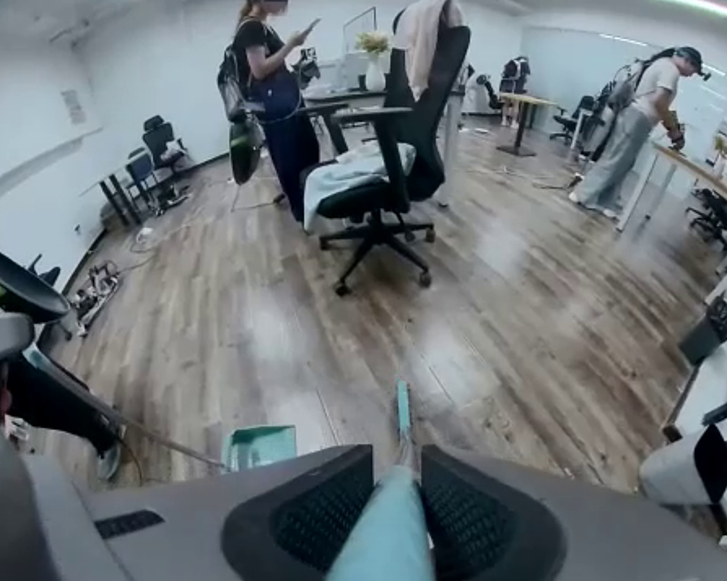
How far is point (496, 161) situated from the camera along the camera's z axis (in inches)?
96.30

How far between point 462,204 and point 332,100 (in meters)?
1.128

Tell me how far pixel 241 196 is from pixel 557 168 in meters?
3.576

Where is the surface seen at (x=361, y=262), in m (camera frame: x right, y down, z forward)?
(-0.010, -0.149, 1.336)

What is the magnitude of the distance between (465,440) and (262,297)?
3.718ft

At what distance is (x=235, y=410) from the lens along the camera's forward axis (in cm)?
83.3

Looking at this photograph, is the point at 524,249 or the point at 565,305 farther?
the point at 524,249

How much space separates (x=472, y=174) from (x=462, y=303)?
1714 mm

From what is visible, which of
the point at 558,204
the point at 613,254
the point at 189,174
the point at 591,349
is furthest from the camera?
the point at 189,174

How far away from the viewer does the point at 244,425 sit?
788 millimetres

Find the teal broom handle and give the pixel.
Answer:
(404, 406)

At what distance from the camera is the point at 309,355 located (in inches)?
37.97

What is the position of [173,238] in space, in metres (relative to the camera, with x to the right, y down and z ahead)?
(-1.757, -0.518, 2.039)

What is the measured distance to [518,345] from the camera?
2.790ft

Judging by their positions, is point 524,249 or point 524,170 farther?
point 524,170

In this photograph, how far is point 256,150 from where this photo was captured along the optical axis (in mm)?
1493

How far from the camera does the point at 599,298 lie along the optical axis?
3.119 feet

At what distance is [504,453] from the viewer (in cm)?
59.0
